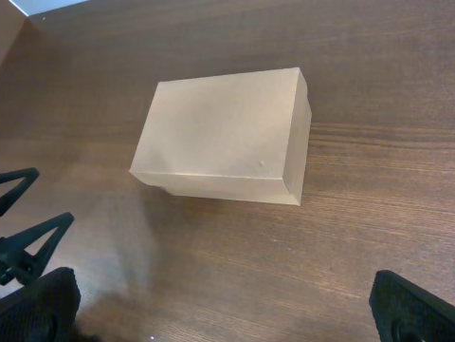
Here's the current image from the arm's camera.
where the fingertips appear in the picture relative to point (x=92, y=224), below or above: below
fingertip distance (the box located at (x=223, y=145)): 10.1 in
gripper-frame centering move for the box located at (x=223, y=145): left by 0.2 in; down by 1.8 in
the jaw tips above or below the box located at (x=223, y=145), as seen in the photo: below
